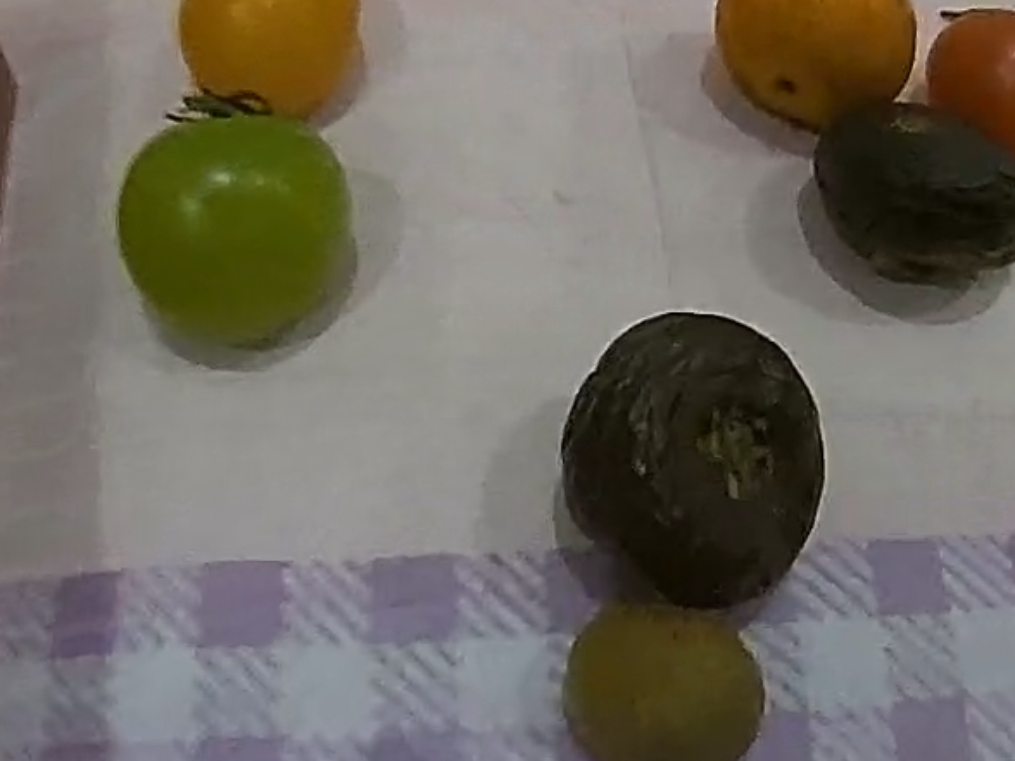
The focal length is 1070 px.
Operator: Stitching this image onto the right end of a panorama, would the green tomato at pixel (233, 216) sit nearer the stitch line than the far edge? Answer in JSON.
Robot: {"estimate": "yes"}
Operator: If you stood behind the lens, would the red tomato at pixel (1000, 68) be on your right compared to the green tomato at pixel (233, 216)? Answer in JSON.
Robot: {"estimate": "yes"}
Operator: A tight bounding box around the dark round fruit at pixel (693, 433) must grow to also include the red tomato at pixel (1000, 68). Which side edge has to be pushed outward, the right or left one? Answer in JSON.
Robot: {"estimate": "right"}
